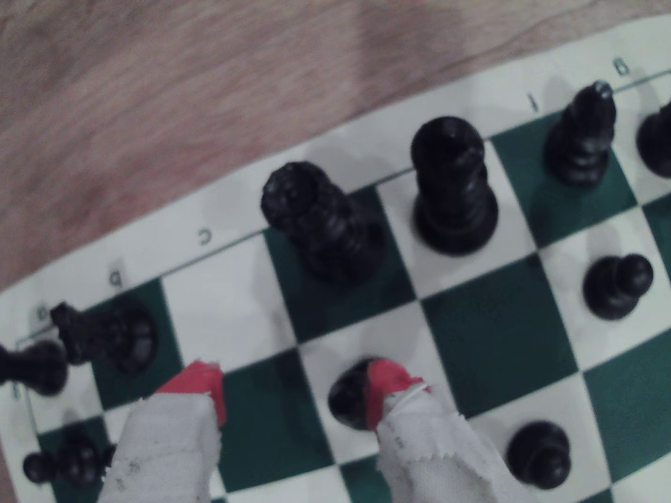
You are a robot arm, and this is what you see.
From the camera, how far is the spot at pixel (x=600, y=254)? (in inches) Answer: around 6.0 inches
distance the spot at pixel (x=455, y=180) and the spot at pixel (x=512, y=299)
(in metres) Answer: around 0.052 metres
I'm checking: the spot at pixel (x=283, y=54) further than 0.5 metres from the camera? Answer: no
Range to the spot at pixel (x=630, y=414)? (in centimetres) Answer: around 14.0 centimetres
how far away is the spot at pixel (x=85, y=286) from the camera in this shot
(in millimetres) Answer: around 191 millimetres
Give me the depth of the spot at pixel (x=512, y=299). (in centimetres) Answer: around 15.6 centimetres
